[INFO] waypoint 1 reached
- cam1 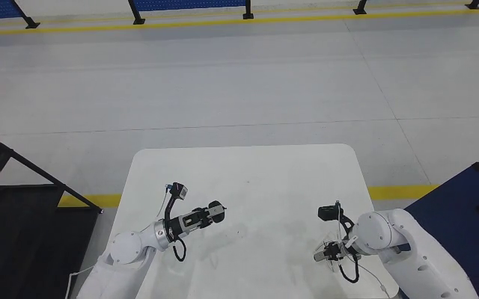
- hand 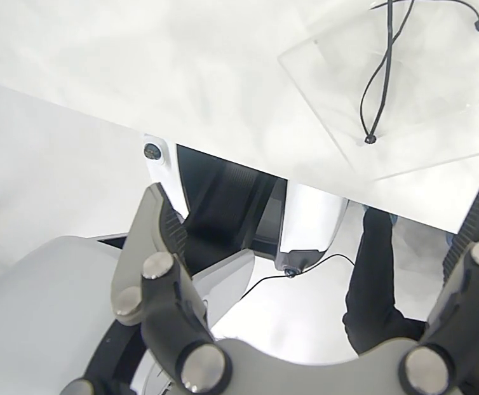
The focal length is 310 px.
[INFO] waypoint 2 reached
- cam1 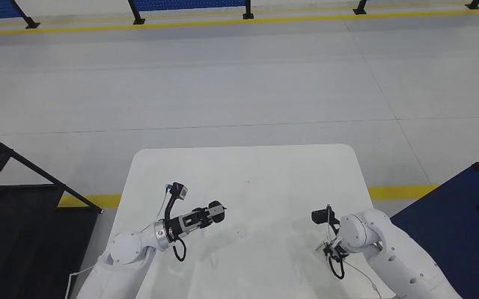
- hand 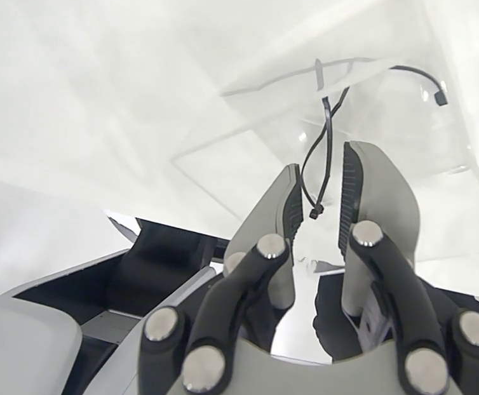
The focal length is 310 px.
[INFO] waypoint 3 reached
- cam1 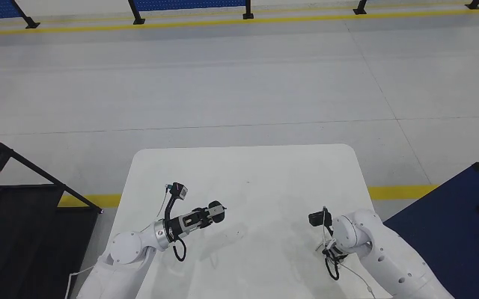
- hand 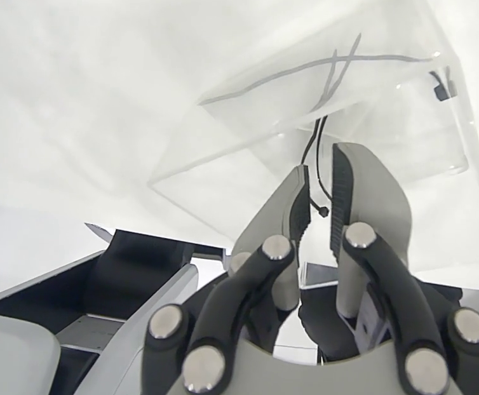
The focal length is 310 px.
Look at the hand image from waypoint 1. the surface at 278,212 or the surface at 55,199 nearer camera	surface at 278,212
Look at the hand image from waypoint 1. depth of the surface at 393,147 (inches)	7.5
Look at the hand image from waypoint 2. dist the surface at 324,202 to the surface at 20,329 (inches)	14.6
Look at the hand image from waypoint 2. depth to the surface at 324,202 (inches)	6.5
